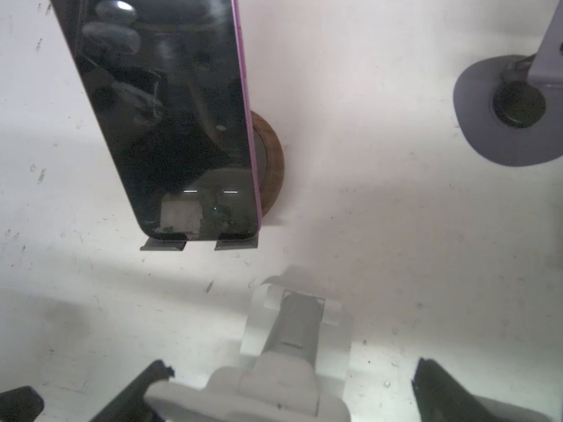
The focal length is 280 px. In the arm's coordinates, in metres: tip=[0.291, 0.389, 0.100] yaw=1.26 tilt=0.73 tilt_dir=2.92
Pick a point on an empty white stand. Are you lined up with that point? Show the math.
Empty white stand: at (264, 405)
Where the gripper would land if lowered vertically: (295, 375)
Offset right in the picture ≈ -0.005 m
Offset up in the picture ≈ 0.000 m
Picture right, in the arm's axes = (cos(yaw), sin(yaw)) = (cos(1.26), sin(1.26)) = (0.306, 0.952)
Picture up, in the arm's axes = (-sin(yaw), cos(yaw)) = (-0.952, 0.306)
Move = offset right × picture right + offset up × picture up = -0.005 × (0.306, 0.952) + 0.000 × (-0.952, 0.306) = (-0.002, -0.005) m
Target = tip + move = (0.291, 0.389) + (-0.002, -0.005) = (0.289, 0.384) m
Distance to move = √((-0.002)² + (-0.005)²) = 0.005 m
Lined up (within 0.02 m)? 0.005 < 0.02, so yes
